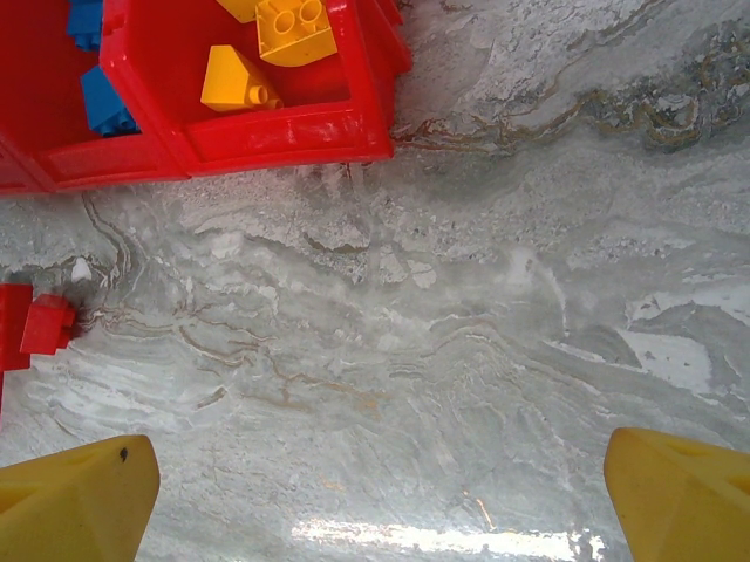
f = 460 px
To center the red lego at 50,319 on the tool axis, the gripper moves 22cm left and 8cm down.
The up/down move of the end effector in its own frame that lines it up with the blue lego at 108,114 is 5cm up.
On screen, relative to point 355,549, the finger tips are higher.
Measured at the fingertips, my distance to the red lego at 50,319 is 30cm.
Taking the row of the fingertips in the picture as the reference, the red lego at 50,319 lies above it.
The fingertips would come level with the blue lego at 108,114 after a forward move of 22cm.
